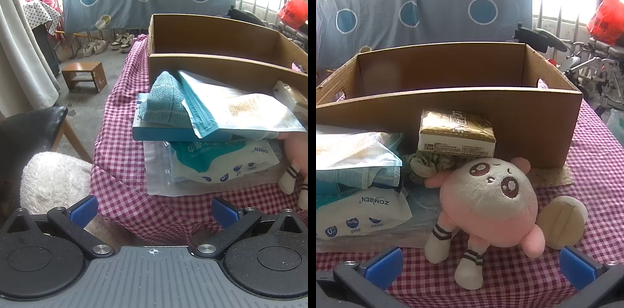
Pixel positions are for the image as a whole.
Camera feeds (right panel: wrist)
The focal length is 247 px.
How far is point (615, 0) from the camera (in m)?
0.896
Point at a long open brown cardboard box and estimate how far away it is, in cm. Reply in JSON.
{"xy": [451, 109], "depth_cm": 25.4}
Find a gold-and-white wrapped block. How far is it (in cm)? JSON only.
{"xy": [458, 132], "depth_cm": 21.9}
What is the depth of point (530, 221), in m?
0.214
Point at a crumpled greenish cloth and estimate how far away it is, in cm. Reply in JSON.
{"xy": [428, 162], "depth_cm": 24.2}
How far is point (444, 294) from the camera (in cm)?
20.6
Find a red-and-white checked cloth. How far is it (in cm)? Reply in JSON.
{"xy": [609, 175], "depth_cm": 32.6}
